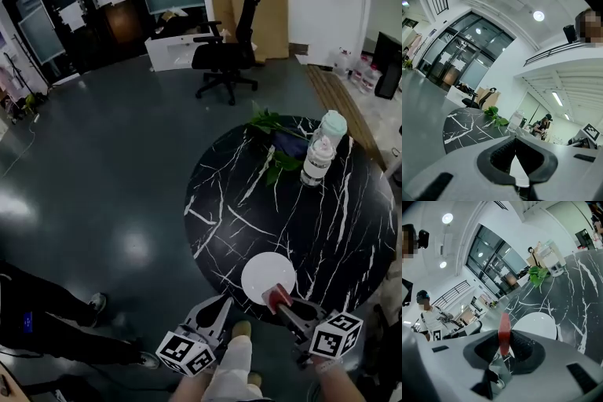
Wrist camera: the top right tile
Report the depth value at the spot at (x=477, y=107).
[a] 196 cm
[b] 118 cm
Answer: a
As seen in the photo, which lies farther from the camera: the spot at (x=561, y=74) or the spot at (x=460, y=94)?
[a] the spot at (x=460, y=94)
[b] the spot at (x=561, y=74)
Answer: a
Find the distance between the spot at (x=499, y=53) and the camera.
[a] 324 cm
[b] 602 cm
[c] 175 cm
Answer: a
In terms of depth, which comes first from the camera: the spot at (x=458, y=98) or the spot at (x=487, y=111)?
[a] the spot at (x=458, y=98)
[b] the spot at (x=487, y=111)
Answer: b
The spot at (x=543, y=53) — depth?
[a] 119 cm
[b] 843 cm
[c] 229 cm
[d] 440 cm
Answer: c
